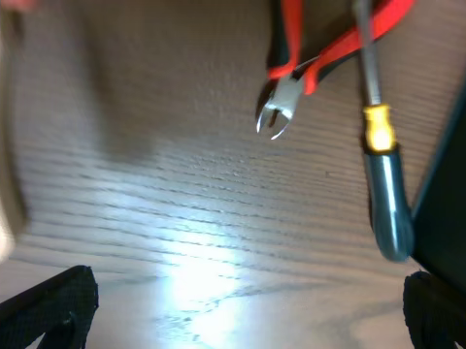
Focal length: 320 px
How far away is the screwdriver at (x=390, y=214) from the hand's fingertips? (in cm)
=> 11.3 centimetres.
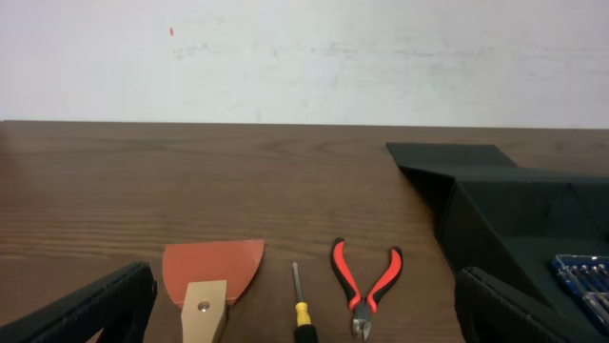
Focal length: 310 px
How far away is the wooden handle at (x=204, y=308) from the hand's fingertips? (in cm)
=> 20.0 centimetres.
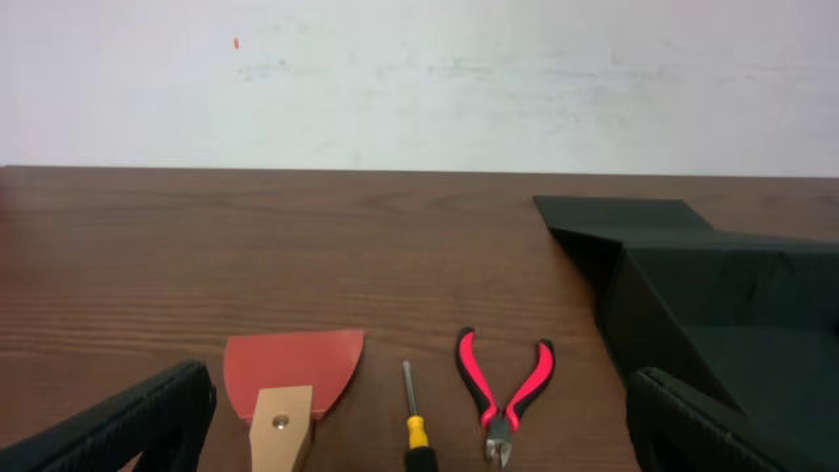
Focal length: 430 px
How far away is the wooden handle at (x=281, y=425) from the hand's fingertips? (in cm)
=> 19.9 centimetres.
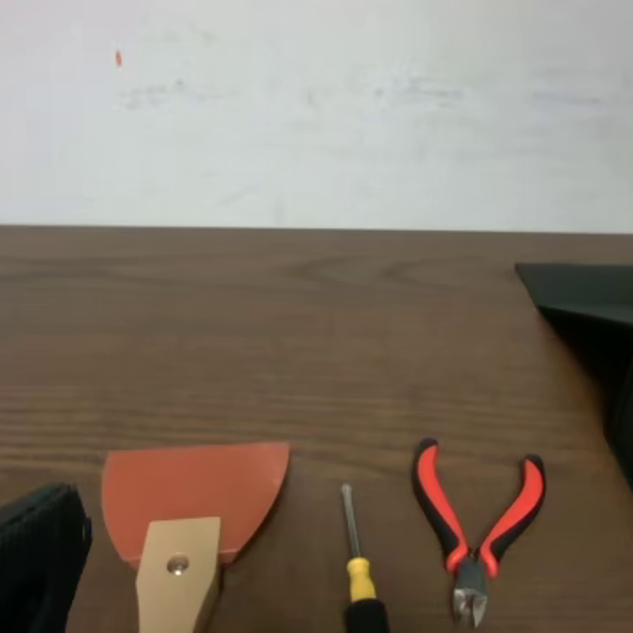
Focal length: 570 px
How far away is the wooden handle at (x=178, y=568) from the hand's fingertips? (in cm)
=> 20.0 centimetres.
